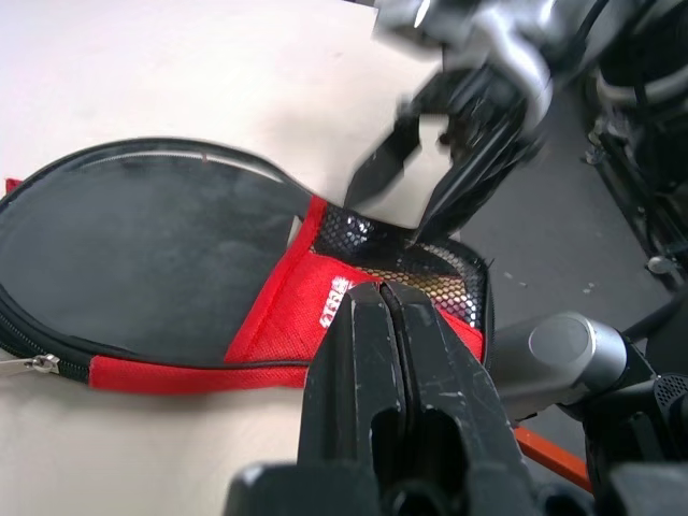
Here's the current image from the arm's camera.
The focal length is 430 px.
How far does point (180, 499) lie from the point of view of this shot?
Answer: 0.170 m
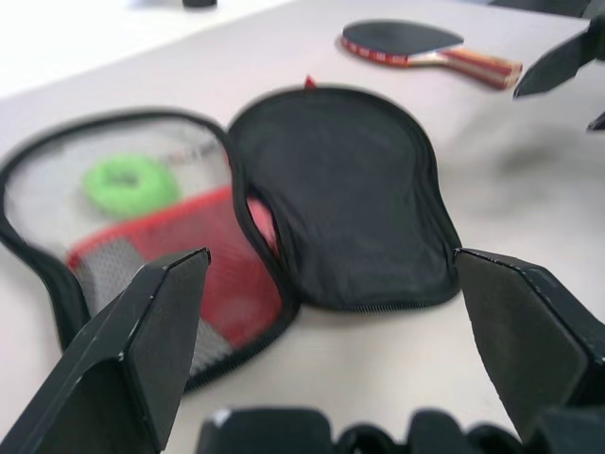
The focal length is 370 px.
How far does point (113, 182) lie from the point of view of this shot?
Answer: 0.269 m
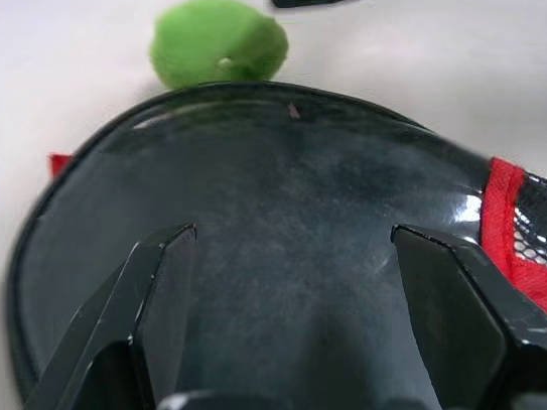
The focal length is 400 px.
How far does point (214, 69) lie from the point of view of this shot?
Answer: 0.197 m
